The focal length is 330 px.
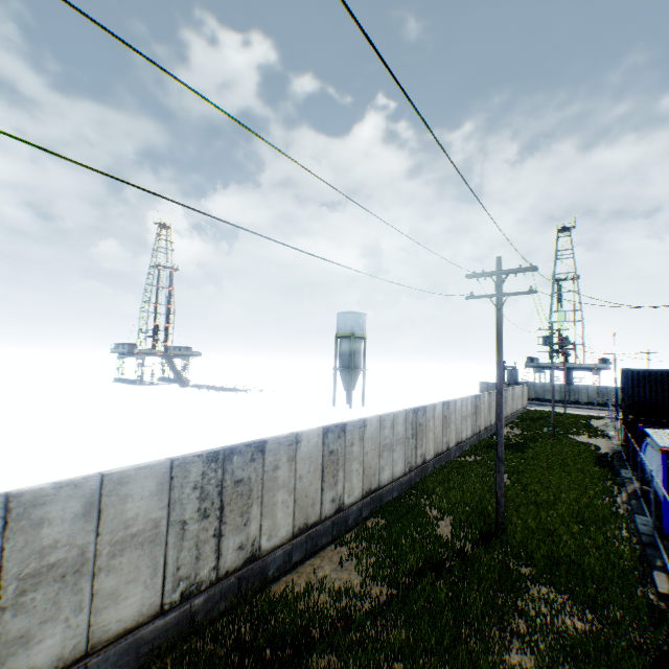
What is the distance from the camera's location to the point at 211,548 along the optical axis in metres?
7.48

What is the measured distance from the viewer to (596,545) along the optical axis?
429 inches

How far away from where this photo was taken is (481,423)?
86.2 ft

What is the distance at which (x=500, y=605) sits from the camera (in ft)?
26.3

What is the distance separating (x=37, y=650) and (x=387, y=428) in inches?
444

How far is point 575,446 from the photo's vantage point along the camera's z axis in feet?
81.6

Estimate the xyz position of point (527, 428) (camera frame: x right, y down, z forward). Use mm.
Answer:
(18423, 8937, 31953)

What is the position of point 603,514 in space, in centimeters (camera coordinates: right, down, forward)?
(1050, 703, 1305)

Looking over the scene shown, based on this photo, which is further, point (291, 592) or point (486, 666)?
point (291, 592)

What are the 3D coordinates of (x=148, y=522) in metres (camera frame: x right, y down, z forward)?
(-3.57, 3.61, 6.44)

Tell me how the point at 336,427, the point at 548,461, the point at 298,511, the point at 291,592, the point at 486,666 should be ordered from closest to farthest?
the point at 486,666, the point at 291,592, the point at 298,511, the point at 336,427, the point at 548,461

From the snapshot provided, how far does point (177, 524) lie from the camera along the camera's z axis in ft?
22.5

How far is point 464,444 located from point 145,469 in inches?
823

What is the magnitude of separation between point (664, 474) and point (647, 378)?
48.6 ft

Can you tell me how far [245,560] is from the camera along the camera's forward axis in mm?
8188

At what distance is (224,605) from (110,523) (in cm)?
365

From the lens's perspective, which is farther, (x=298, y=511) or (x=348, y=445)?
(x=348, y=445)

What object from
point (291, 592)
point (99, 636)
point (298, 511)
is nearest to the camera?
point (99, 636)

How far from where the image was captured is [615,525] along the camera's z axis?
40.7ft

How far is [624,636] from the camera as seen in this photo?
7344mm

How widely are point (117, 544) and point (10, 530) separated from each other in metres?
1.65

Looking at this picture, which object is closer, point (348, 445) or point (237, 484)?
point (237, 484)

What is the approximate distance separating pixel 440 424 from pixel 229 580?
46.5ft
